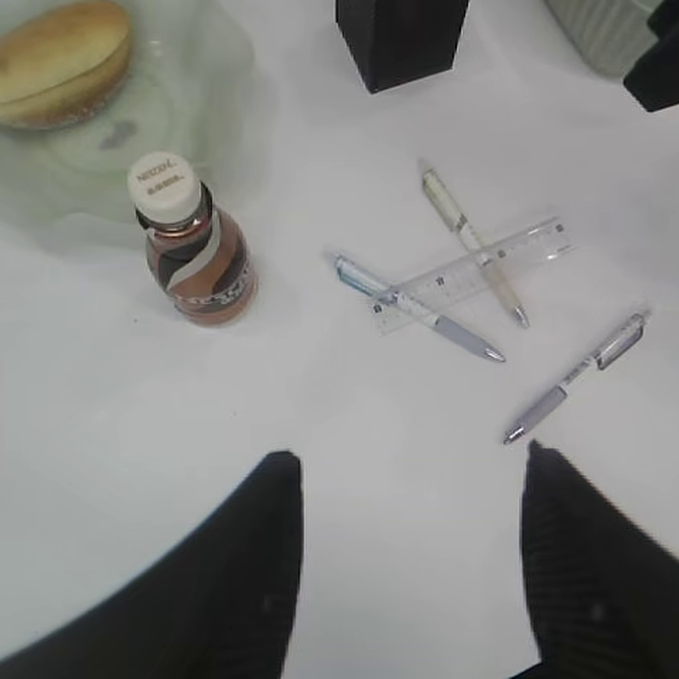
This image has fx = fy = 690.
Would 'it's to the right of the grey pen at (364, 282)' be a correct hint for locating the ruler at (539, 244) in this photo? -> yes
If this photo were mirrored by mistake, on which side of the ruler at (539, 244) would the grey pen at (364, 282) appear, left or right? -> right
